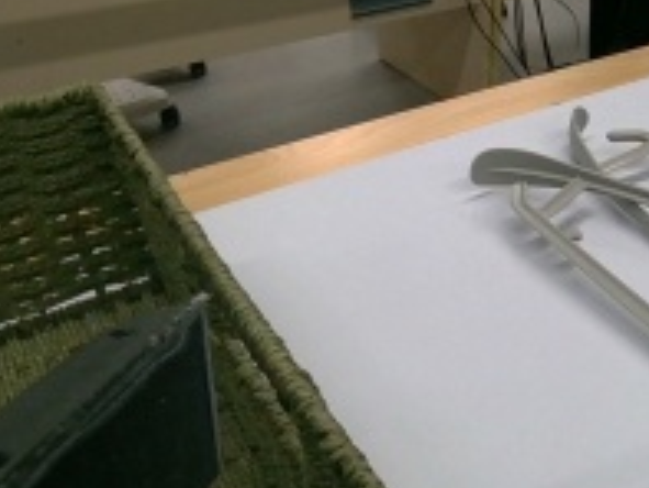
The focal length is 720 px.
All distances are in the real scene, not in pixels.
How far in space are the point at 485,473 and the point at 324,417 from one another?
14.7 centimetres

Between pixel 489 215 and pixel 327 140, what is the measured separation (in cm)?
18.3

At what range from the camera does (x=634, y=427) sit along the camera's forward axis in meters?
0.299

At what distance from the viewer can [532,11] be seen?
1.870m

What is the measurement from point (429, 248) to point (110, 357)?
0.357m

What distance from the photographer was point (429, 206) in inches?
18.37

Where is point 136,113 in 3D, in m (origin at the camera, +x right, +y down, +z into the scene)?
(-0.447, -0.317, 1.913)

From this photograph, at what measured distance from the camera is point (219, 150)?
6.129 ft

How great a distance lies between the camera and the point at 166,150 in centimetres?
189.0

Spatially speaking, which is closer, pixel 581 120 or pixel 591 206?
pixel 591 206

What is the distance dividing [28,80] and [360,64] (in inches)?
43.10

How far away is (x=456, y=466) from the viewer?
0.296 m

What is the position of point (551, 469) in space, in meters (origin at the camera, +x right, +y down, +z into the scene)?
(0.096, 0.096, 0.287)

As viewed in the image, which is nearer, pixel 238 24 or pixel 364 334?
pixel 364 334

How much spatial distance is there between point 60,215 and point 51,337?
0.062 metres

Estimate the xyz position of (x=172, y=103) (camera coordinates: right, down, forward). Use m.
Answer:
(-0.376, -0.358, 1.986)

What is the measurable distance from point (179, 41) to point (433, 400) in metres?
1.286

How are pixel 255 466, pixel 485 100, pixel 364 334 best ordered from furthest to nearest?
pixel 485 100
pixel 364 334
pixel 255 466

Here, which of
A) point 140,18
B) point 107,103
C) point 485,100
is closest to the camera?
point 107,103

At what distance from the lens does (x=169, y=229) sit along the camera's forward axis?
0.283 metres

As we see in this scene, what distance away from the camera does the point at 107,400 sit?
75mm

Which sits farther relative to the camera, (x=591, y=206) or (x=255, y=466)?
(x=591, y=206)

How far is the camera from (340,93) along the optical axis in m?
2.087
